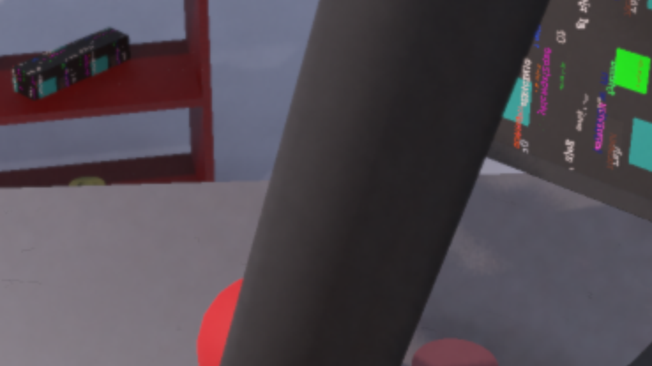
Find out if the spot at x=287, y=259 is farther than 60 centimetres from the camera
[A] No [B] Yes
[A] No
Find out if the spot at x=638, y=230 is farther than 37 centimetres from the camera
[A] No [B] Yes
[B] Yes
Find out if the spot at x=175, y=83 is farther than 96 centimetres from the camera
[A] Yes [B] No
[A] Yes
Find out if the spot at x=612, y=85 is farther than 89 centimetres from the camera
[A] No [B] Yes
[A] No
